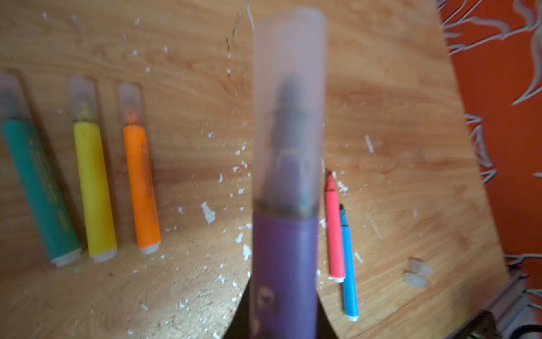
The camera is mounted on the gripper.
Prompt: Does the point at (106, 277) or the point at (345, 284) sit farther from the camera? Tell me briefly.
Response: Farther: the point at (345, 284)

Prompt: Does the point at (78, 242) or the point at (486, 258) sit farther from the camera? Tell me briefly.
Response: Farther: the point at (486, 258)

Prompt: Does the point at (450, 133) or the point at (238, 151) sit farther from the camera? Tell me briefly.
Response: Farther: the point at (450, 133)

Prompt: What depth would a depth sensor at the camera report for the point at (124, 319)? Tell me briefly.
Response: Maybe 146 mm.

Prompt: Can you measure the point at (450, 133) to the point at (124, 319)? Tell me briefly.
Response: It's about 609 mm.

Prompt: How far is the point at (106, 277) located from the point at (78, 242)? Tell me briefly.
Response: roughly 32 mm

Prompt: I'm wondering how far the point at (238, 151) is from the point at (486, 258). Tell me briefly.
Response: Roughly 555 mm in a straight line.

